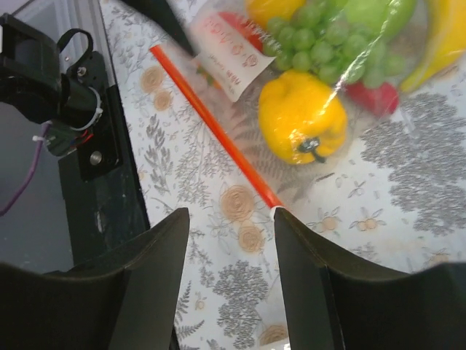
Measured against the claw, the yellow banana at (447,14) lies right.
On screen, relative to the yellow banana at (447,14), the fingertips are lower.
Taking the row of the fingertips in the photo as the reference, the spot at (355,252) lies below it.
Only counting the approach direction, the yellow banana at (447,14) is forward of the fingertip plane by 17.0 cm.
